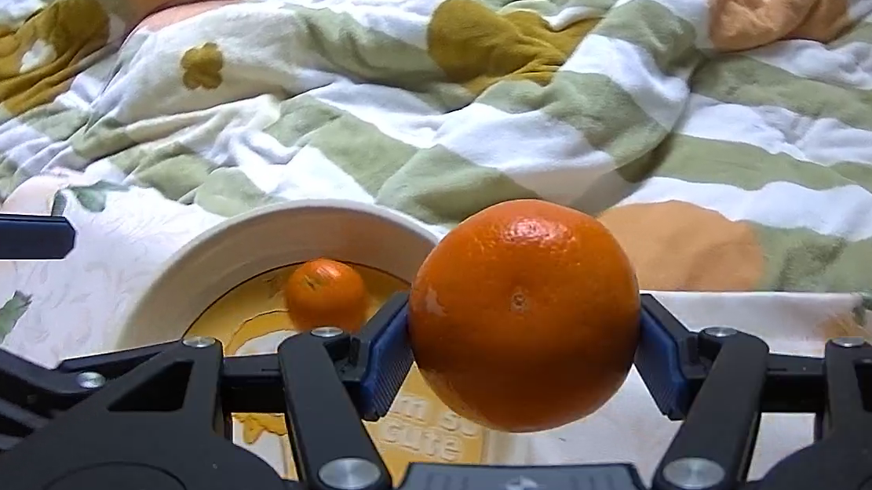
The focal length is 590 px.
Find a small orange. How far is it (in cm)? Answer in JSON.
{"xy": [521, 312], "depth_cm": 10.9}
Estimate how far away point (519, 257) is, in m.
0.114
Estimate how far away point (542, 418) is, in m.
0.114
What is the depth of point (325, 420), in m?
0.068
